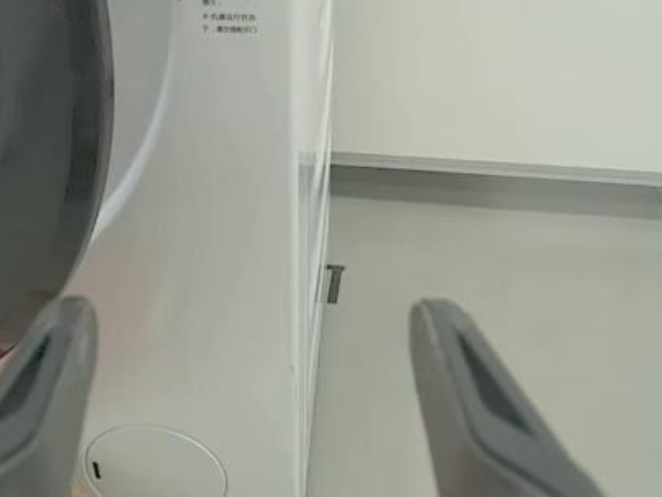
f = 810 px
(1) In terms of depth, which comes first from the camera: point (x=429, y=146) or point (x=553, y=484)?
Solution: Point (x=553, y=484)
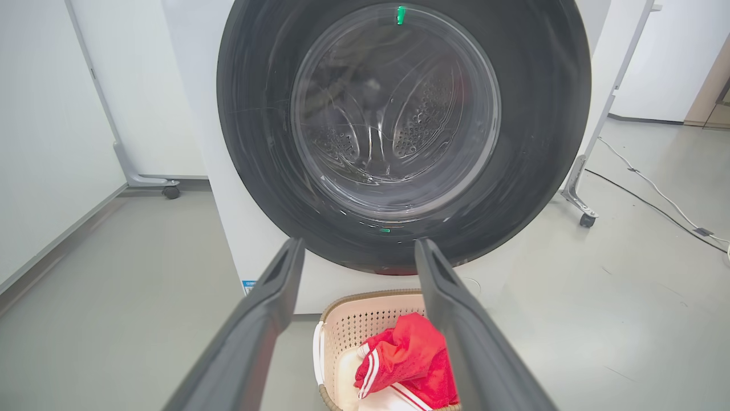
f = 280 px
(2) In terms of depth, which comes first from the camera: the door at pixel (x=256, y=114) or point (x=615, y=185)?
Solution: The door at pixel (x=256, y=114)
